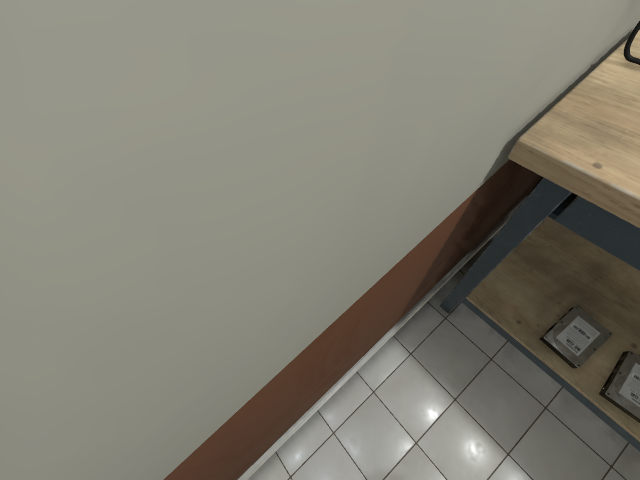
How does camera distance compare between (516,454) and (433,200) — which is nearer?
(433,200)

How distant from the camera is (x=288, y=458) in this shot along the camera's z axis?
39.41 inches

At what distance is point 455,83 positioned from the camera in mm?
195

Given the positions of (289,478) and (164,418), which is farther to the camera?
(289,478)

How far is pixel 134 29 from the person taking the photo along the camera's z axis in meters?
0.072

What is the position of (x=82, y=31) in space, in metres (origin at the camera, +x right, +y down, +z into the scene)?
(-0.055, -0.049, 0.066)

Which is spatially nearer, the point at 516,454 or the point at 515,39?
the point at 515,39

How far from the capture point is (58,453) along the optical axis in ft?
0.552

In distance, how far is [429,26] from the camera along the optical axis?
14.2 centimetres

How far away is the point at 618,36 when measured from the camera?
1.393 ft

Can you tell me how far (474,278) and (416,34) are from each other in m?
0.798

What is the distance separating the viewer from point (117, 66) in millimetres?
74

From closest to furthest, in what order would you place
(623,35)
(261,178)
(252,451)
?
(261,178) < (623,35) < (252,451)

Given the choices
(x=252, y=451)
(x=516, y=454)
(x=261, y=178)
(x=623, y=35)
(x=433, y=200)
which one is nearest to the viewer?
(x=261, y=178)

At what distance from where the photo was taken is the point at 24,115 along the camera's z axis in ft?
0.225

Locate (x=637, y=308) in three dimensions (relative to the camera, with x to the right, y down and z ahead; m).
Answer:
(0.923, 0.199, 0.823)

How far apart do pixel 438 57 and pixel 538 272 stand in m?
1.007

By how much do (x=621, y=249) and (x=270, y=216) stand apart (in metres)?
0.547

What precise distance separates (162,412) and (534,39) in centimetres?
42.9

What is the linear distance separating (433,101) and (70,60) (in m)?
0.191

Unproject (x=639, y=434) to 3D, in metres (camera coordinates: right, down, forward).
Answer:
(0.791, 0.482, 0.701)

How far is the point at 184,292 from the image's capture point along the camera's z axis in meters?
0.149

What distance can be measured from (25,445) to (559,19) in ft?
1.542
